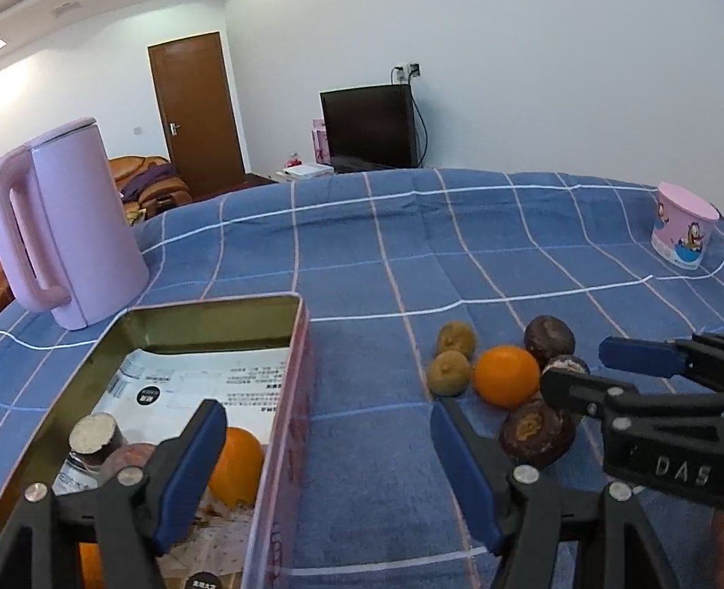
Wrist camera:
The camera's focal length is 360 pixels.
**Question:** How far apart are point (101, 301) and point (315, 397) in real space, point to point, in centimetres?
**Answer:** ~27.1cm

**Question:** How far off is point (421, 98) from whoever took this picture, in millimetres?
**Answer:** ~1516mm

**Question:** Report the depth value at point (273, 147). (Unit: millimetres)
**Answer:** ~3225mm

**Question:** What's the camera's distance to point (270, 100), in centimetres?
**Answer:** ~290.3cm

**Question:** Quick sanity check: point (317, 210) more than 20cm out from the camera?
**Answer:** Yes

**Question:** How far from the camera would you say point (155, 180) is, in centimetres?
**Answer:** ~284.2cm

